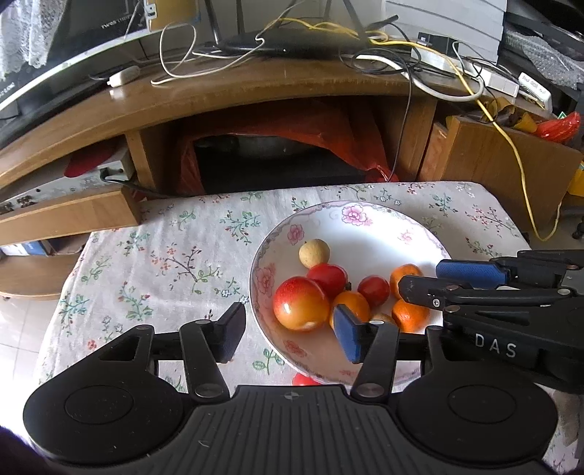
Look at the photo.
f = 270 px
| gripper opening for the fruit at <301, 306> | 3.8 cm |
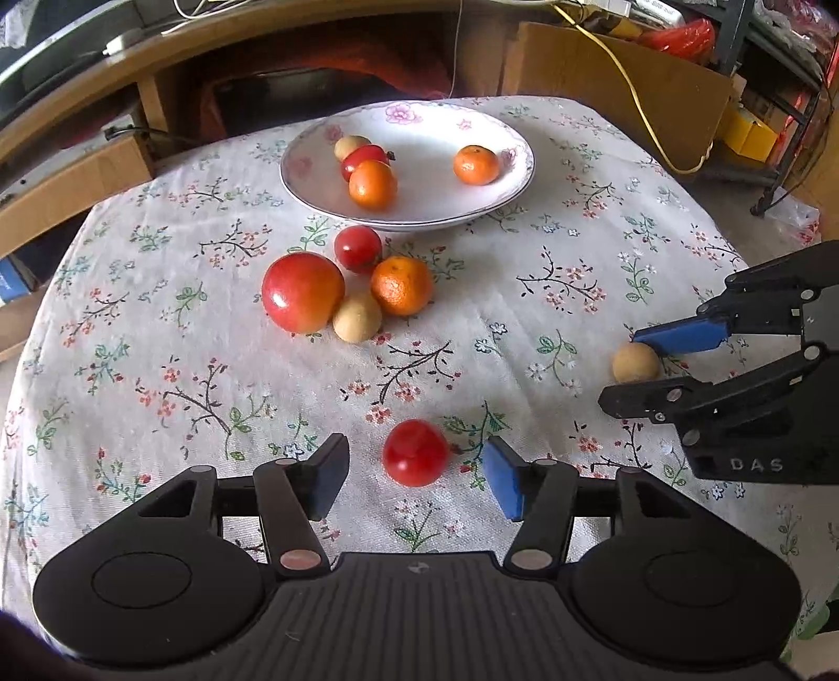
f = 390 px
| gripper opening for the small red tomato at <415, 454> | 2.6 cm |
